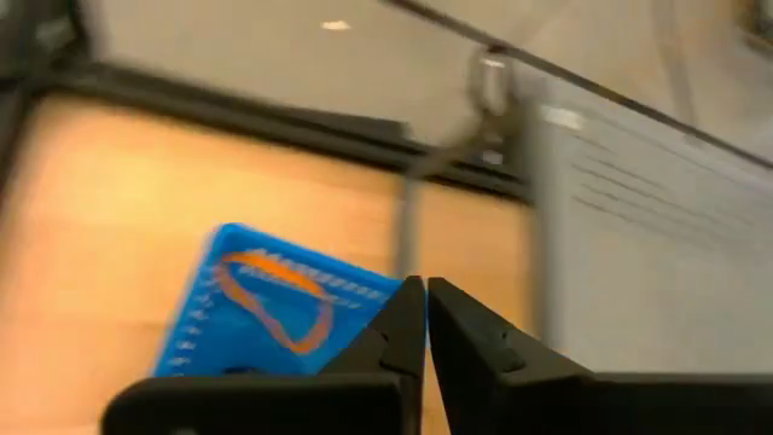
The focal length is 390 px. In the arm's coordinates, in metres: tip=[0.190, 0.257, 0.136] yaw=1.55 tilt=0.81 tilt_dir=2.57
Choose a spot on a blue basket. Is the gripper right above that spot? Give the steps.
Blue basket: pixel (280, 306)
Where the gripper would land: (291, 319)
Error right in the image ≈ -0.007 m
Error up in the image ≈ 0.007 m
Image right, in the arm's axes = (cos(yaw), sin(yaw)) = (cos(1.55), sin(1.55)) = (0.021, 1.000)
Image up, in the arm's axes = (-sin(yaw), cos(yaw)) = (-1.000, 0.021)
Move = error right * image right + error up * image up = -0.007 * (0.021, 1.000) + 0.007 * (-1.000, 0.021) = (-0.007, -0.007) m
Target = tip + move = (0.190, 0.257) + (-0.007, -0.007) = (0.183, 0.250) m
Length of the move = sqrt((-0.007)^2 + (-0.007)^2) = 0.010 m
Lined up (within 0.02 m)? 0.010 < 0.02, so yes
